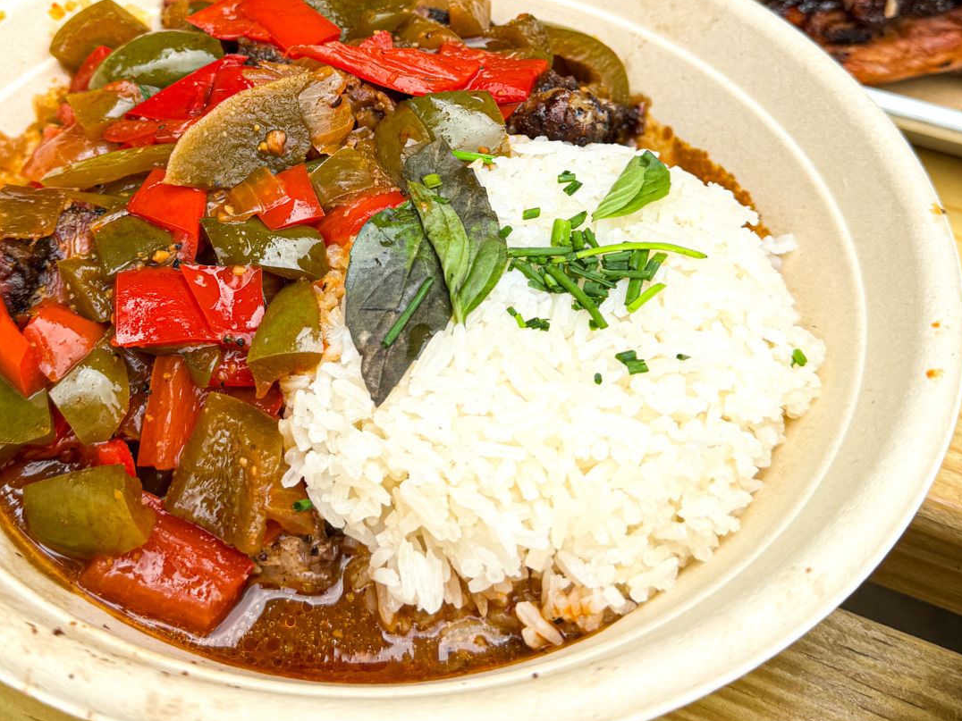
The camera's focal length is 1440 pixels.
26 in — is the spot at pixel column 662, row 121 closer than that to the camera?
yes
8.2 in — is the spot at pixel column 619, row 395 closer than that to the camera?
no
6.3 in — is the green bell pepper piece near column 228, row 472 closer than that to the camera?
no
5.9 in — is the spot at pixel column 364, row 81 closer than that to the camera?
no
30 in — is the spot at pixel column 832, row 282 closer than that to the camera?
yes
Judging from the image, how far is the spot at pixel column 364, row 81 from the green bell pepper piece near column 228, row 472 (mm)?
100
